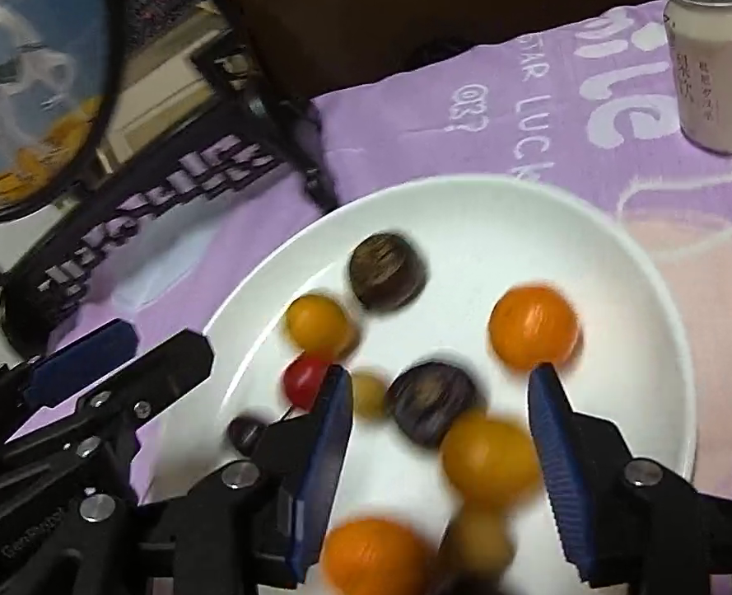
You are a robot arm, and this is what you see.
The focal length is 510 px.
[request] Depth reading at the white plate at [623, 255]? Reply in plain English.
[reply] From the viewpoint of this photo, the white plate at [623, 255] is 17.9 centimeters away.
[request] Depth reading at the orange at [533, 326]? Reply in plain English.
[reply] From the viewpoint of this photo, the orange at [533, 326] is 18.2 centimeters away.
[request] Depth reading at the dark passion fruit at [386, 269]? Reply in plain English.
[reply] From the viewpoint of this photo, the dark passion fruit at [386, 269] is 25.0 centimeters away.
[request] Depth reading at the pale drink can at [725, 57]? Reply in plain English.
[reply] From the viewpoint of this photo, the pale drink can at [725, 57] is 16.9 centimeters away.
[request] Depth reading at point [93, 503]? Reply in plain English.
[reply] From the viewpoint of this photo, point [93, 503] is 7.4 centimeters away.
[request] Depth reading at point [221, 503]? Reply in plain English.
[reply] From the viewpoint of this photo, point [221, 503] is 7.5 centimeters away.
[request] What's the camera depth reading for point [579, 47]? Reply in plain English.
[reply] The camera is separated from point [579, 47] by 32.5 centimeters.
